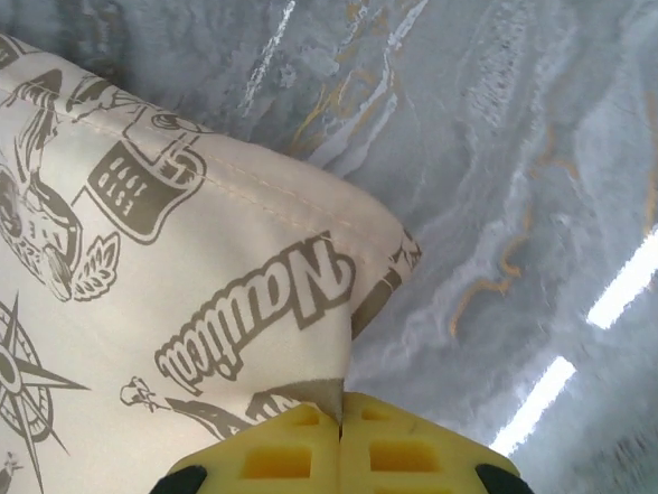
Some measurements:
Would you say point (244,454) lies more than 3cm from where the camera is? Yes
